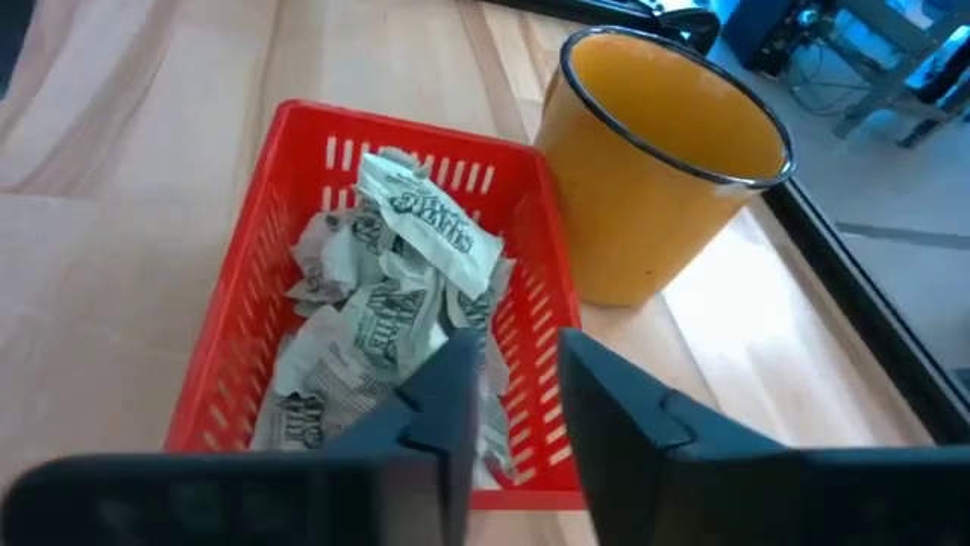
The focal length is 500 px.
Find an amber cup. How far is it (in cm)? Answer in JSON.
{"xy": [666, 160], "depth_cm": 17.6}
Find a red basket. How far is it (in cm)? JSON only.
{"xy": [249, 304], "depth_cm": 15.2}
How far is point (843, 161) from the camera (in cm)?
240.4
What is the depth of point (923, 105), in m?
2.68
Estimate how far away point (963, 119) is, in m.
3.08
